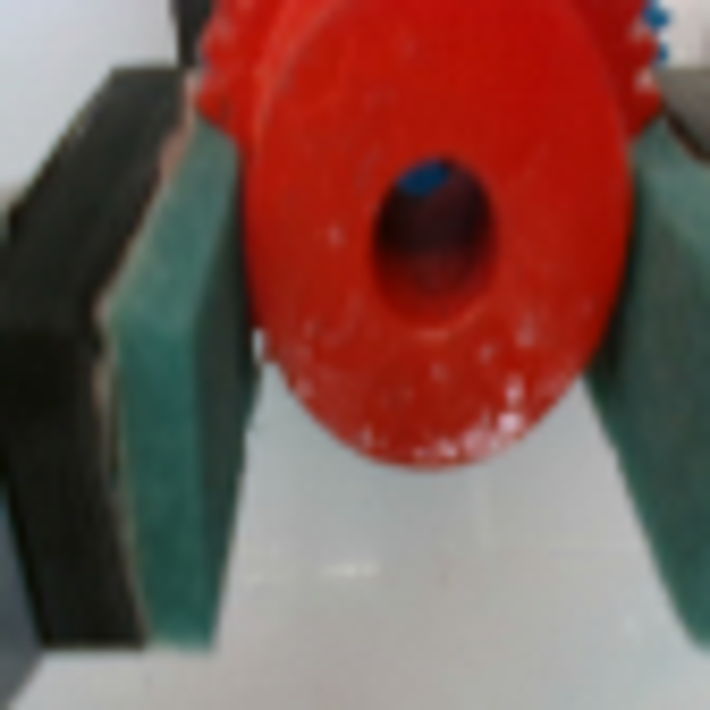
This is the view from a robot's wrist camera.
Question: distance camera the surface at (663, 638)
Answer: I'd estimate 43.3 cm.

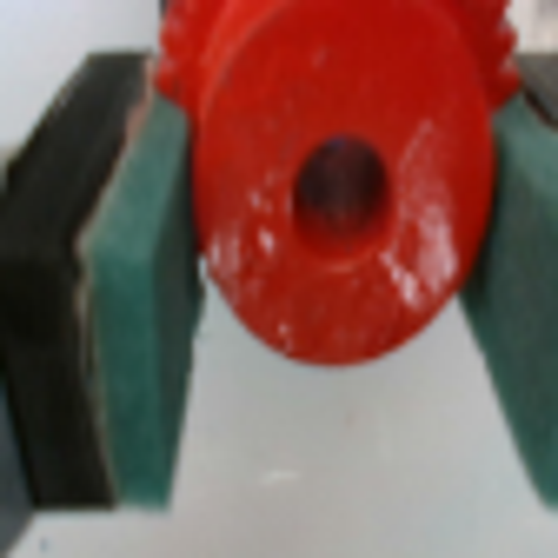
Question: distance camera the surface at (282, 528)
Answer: I'd estimate 43.0 cm.

